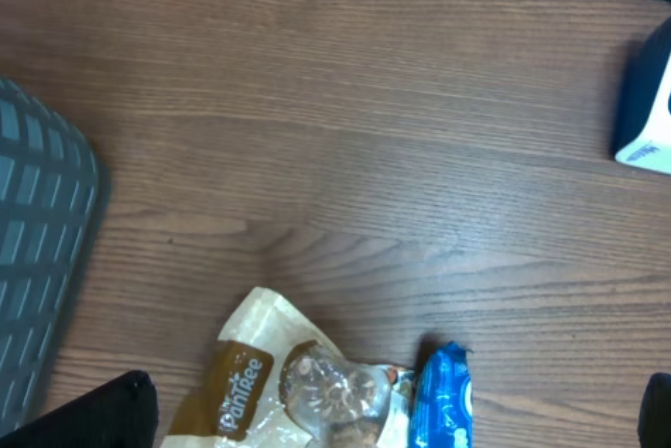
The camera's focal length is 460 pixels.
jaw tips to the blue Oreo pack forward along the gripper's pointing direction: 183 millimetres
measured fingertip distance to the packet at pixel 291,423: 286 millimetres
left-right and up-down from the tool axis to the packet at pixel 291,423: Left 77 millimetres and down 210 millimetres
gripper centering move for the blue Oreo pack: Right 38 millimetres and down 206 millimetres
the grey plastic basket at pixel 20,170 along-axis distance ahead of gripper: 186 millimetres
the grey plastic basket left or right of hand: Left
